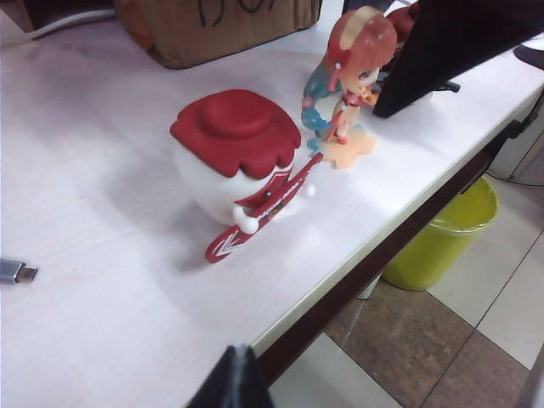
the box at [184, 33] offset above or below gripper aim (wrist camera) (centimetres; positive means down):
-4.8
left or right the box at [184, 33]:
left
the box at [184, 33] distance along gripper axis (centimetres):
28.8
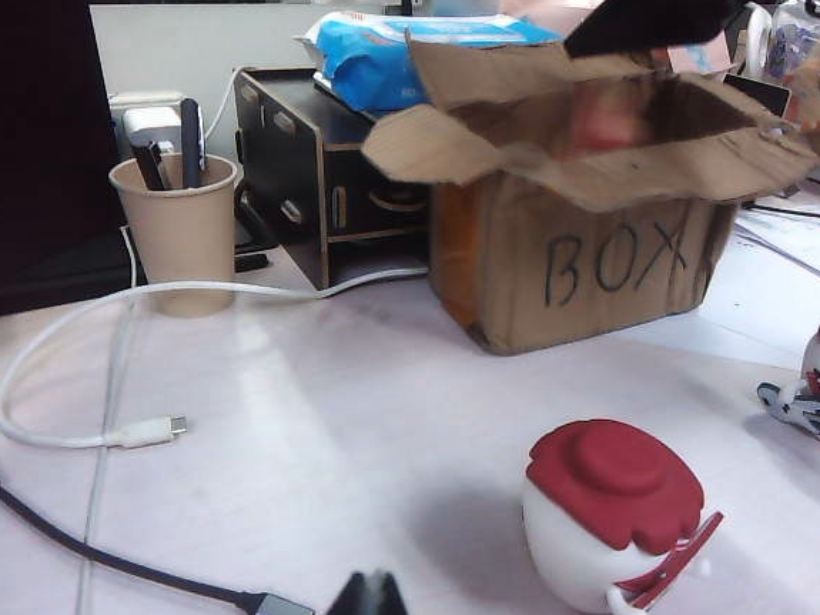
left or right the box at [561, 244]:
right
the box at [561, 244] distance along gripper axis (centimetres):
30.7
